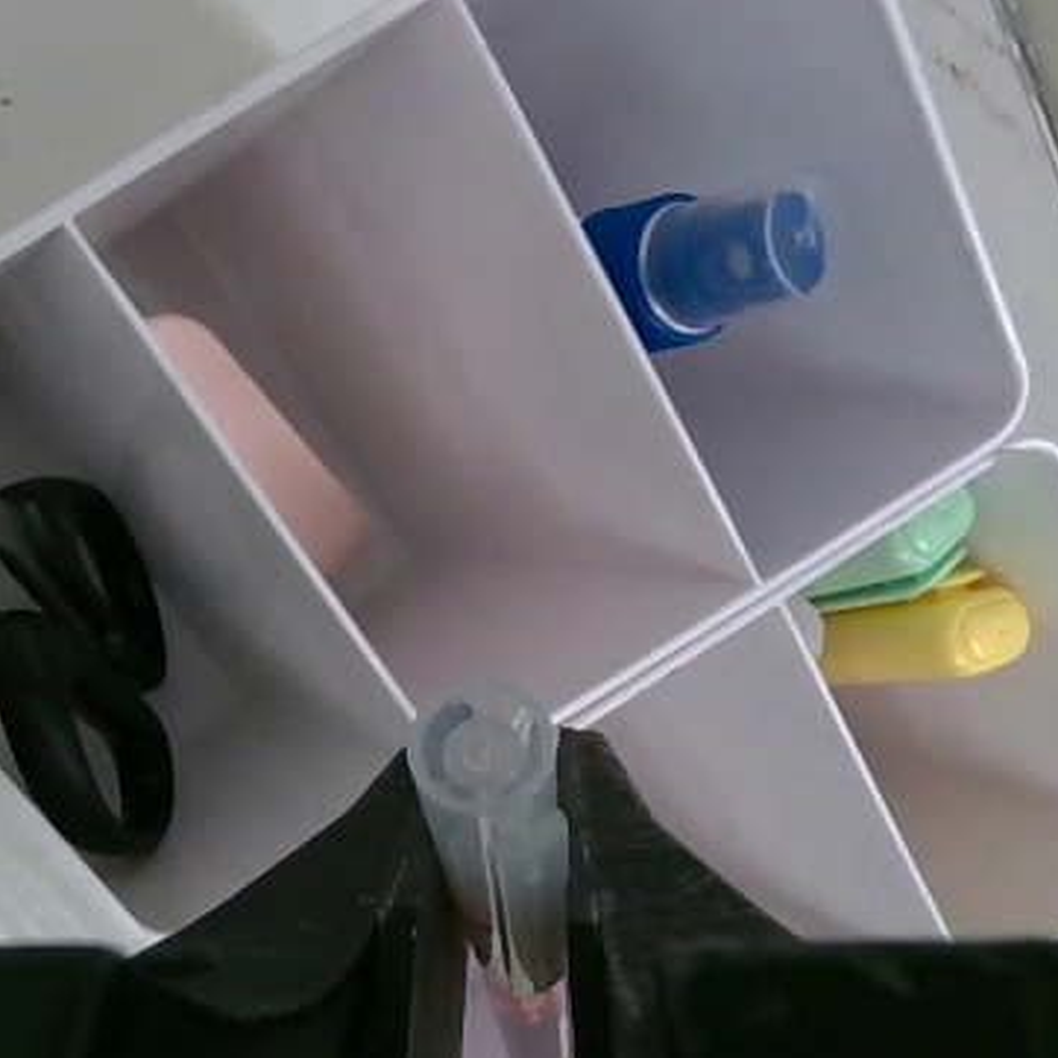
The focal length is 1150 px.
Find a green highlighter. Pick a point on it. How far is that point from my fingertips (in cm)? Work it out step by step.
Where the fingertips would meet: pixel (520, 748), depth ≈ 14.9 cm
Green highlighter: pixel (924, 549), depth ≈ 19.0 cm
Forward = object depth − fingertip depth = 19.0 − 14.9 = 4.1 cm
Right of the fingertips ≈ 6.5 cm
Down from the fingertips ≈ -2.8 cm
Total distance = √(forward² + right² + down²) = √(4.1² + 6.5² + (-2.8)²) = 8.2 cm
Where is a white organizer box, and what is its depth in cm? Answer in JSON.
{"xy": [605, 517], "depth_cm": 19.1}
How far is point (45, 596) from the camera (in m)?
0.175
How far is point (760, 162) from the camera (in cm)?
18.0
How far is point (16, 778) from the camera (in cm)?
16.7
